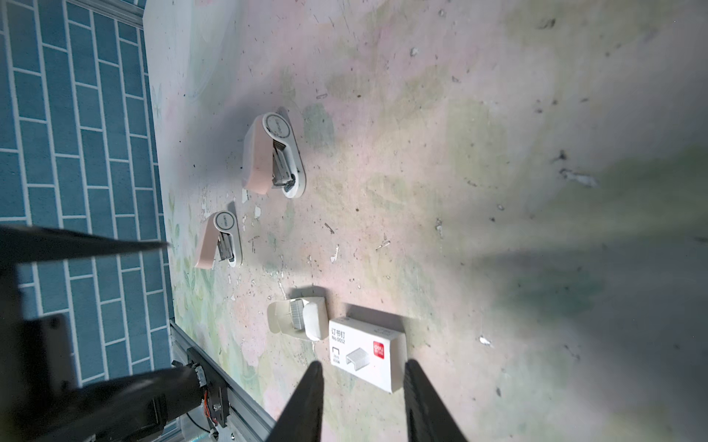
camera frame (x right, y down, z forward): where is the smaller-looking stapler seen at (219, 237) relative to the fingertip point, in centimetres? (-17.1, -4.3, 21.2)
